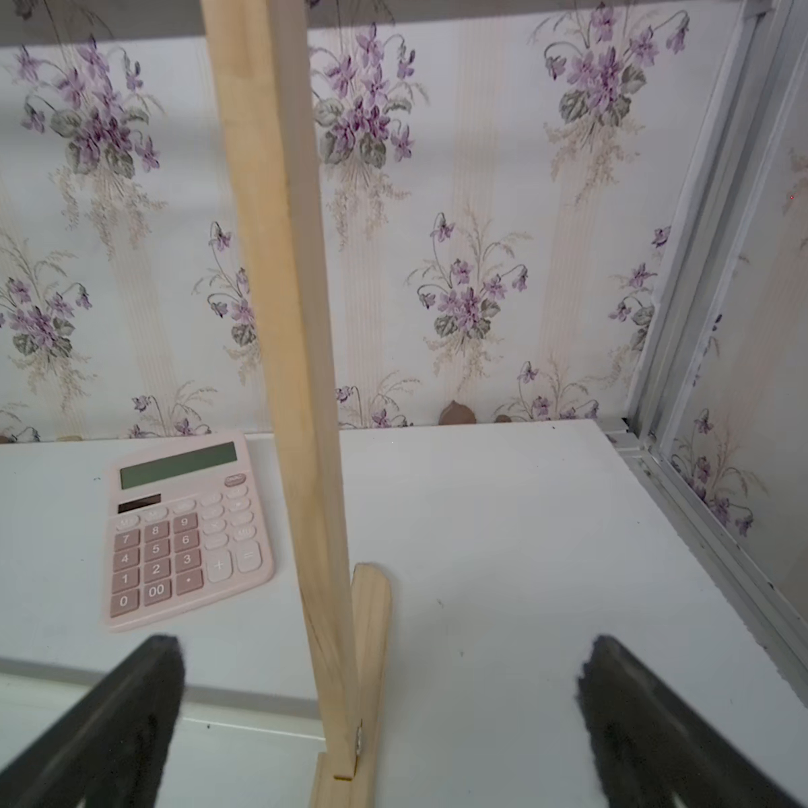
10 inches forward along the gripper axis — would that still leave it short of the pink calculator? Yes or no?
no
